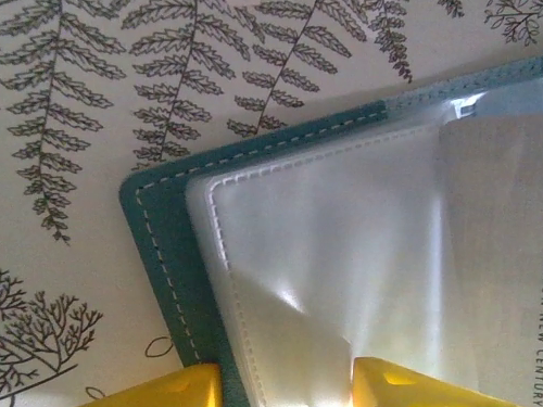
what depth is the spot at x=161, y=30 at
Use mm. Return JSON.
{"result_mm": 82}
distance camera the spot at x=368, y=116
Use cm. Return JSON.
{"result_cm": 9.3}
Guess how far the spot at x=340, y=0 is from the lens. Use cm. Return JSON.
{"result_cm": 9.0}
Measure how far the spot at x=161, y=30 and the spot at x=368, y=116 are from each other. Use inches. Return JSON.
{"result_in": 1.8}
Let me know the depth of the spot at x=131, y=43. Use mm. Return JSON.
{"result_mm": 81}
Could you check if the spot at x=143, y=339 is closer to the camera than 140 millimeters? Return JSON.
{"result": true}
